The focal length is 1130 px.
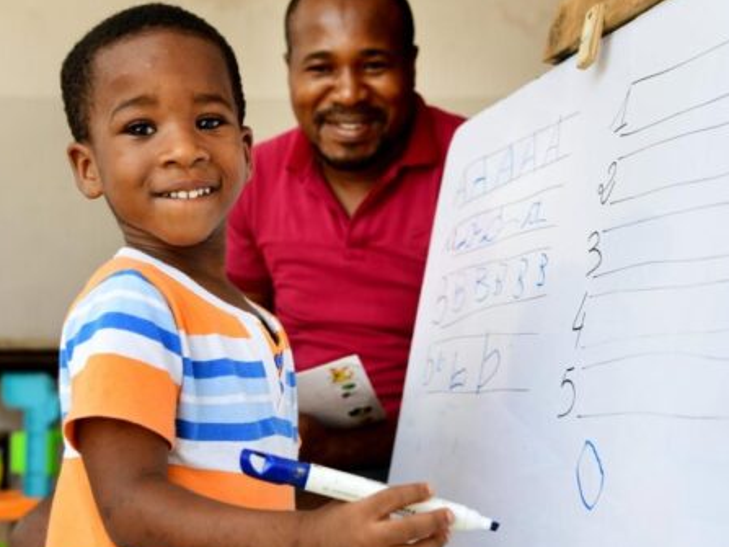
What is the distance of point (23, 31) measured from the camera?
513 centimetres

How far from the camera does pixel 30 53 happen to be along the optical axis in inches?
203

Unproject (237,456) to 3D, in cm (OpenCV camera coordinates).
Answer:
(-11, 16, 98)

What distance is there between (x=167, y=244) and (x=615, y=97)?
46 centimetres

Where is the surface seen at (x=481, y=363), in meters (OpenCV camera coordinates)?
(0.14, 0.11, 1.33)

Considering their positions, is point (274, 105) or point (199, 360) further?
point (274, 105)

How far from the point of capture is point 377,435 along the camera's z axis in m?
1.77

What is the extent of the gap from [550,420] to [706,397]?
0.27m

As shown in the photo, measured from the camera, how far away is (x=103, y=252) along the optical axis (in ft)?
16.8

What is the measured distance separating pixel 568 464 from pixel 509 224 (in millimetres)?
391

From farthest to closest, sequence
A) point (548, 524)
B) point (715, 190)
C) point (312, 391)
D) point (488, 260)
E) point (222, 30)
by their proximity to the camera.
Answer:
point (222, 30) → point (312, 391) → point (488, 260) → point (548, 524) → point (715, 190)

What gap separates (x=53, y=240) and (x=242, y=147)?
4211mm

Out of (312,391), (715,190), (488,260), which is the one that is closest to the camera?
(715,190)

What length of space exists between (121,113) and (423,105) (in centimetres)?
105

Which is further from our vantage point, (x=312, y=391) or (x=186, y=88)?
(x=312, y=391)

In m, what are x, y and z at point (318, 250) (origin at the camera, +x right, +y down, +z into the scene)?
(-0.08, -0.04, 1.91)

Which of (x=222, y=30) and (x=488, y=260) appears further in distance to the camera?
(x=222, y=30)

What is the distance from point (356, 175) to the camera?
195 centimetres

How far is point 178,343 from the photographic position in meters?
0.94

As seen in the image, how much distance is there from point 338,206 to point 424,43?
3.41 m

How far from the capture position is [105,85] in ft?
3.43

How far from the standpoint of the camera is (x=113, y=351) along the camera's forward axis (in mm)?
886

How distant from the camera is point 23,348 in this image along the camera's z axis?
4.79 m
